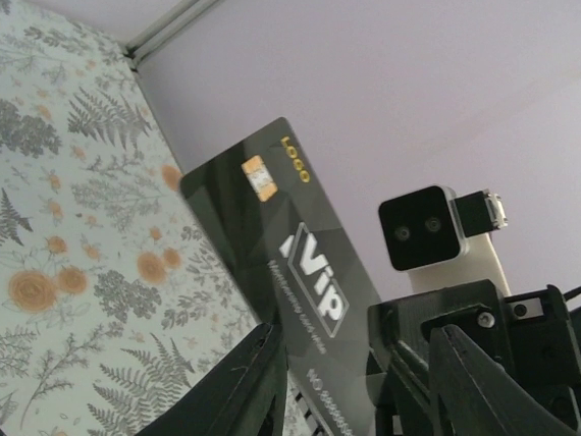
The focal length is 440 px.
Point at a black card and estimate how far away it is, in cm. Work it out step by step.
Position in the image: (255, 194)
Opposite edges: (229, 149), (364, 375)
Span in pixels = sqrt((364 - 229)^2 + (375 - 149)^2) = 263 px
Physical span ≈ 7.2 cm
Distance = focal length * physical span / span in pixels = 440 * 7.2 / 263 = 12.0 cm
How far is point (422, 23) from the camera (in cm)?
66.1
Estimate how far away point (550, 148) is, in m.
0.623
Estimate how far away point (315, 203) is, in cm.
13.1
